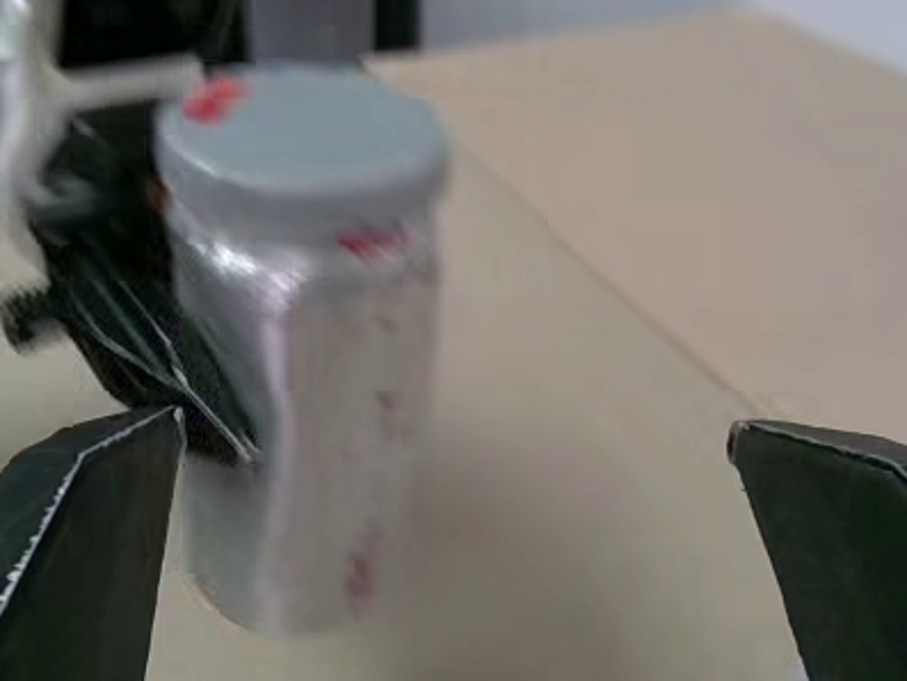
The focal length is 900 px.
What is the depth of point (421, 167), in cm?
15.9
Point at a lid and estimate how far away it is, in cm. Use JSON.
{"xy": [293, 147], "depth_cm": 16.4}
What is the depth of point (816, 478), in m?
0.09
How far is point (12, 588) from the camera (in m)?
0.06
